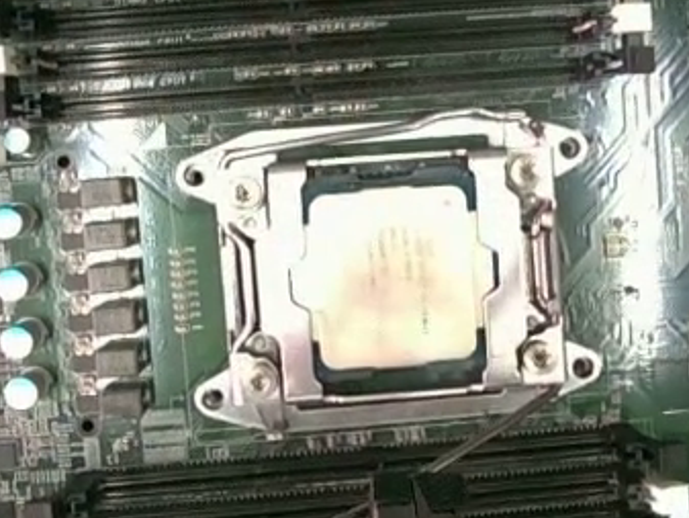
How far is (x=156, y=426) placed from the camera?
0.684ft

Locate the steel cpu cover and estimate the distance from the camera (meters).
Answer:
(250, 289), 0.201 meters

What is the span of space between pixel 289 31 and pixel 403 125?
0.036 metres

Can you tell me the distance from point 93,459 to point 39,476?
0.046 feet

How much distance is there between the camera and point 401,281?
0.198 metres

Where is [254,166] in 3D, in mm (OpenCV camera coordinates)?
(-22, -23, 199)

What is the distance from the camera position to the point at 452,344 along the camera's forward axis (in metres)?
0.200

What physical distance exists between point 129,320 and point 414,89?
0.089 m

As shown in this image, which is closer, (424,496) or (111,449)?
(424,496)

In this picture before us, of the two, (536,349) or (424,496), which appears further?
(536,349)

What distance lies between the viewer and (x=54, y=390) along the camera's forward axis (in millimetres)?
207

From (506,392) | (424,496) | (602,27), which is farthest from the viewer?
(506,392)

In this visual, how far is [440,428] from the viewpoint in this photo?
20.9cm

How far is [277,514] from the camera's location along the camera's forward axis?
0.210 metres

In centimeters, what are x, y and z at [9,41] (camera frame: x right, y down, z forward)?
(-7.8, -5.0, 18.6)

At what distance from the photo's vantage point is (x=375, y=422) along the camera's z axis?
20.8cm

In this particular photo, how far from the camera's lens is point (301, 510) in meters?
0.209
